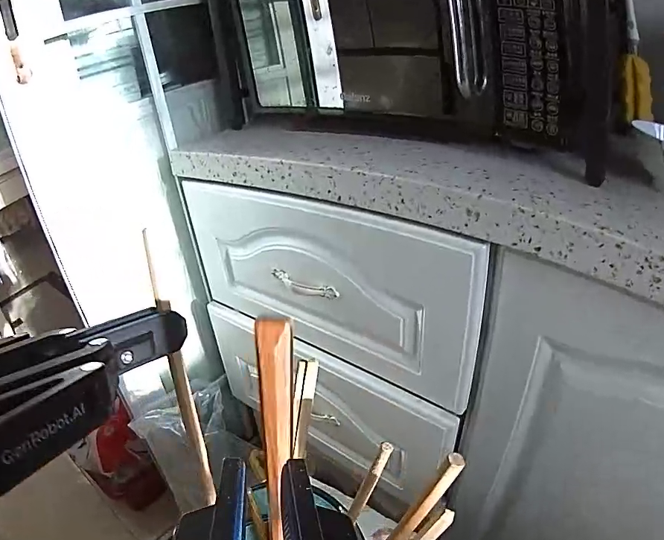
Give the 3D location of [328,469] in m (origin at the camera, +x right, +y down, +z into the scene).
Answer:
(0.001, 0.332, 0.720)

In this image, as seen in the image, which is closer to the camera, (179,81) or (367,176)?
(367,176)

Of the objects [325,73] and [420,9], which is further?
[325,73]

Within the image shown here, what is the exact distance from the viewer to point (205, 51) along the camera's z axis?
0.70 meters

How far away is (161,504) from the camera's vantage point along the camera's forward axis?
3.074 ft

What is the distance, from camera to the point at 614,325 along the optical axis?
35.3cm

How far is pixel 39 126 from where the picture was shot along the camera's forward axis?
50.1cm

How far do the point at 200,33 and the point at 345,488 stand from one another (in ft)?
2.65

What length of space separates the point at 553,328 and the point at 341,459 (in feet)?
1.39

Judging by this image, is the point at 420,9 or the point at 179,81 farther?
the point at 179,81

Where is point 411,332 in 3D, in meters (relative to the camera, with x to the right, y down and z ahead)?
(0.089, 0.067, 0.503)

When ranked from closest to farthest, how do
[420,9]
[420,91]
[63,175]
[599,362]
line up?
[599,362]
[420,9]
[420,91]
[63,175]

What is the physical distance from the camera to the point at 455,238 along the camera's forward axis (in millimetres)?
415

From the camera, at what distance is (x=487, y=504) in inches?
22.20

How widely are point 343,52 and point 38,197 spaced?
1.430 feet

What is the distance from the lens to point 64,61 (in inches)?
20.22

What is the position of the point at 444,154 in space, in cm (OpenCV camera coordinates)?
(12.6, -12.9, 48.6)

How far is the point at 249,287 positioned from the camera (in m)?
0.67

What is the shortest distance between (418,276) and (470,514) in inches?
15.40

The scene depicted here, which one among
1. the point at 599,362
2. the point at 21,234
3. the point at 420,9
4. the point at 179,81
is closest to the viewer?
the point at 599,362

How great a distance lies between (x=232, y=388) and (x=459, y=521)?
1.569ft

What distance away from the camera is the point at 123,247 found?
26.03 inches

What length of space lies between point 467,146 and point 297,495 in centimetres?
48.9
